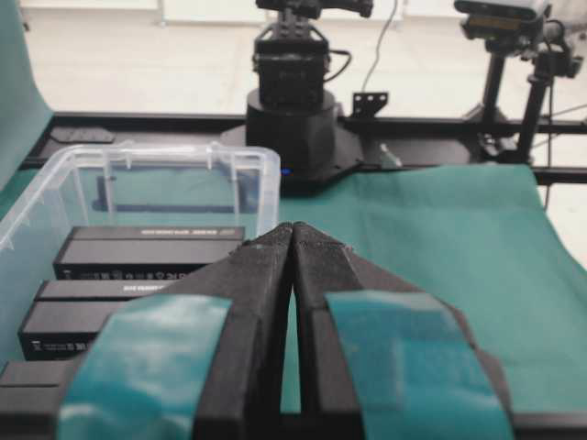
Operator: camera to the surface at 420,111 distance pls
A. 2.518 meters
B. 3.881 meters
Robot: A.
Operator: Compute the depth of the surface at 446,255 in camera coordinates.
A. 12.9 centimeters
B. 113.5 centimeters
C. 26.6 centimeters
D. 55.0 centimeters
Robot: A.
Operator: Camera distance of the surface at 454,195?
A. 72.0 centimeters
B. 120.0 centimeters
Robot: A.
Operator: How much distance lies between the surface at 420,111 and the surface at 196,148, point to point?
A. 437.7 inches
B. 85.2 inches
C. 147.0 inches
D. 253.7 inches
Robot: B.
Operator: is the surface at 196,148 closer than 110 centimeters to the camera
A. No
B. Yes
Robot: B.
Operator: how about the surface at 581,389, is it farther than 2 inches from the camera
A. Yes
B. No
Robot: A.
